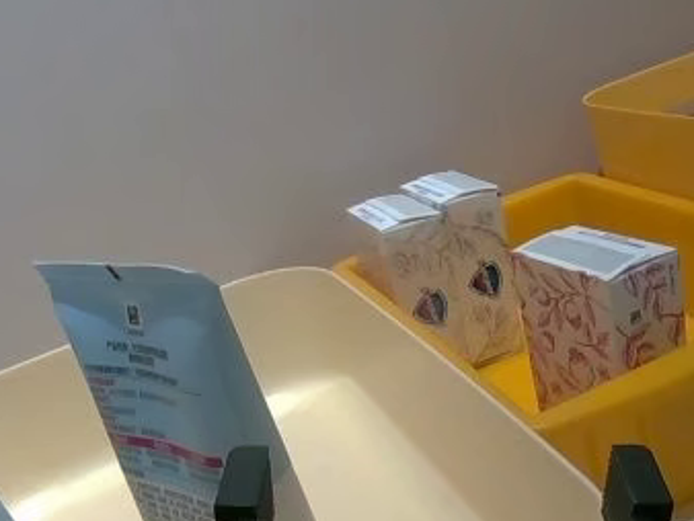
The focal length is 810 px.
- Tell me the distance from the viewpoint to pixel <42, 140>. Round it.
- 17 inches
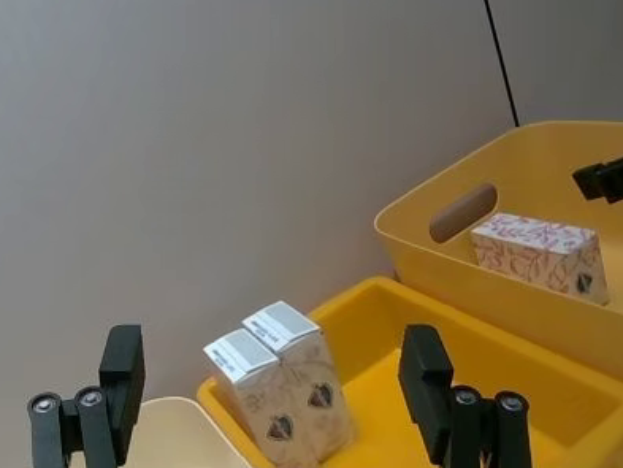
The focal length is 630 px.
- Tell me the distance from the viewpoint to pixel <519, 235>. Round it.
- 20 inches
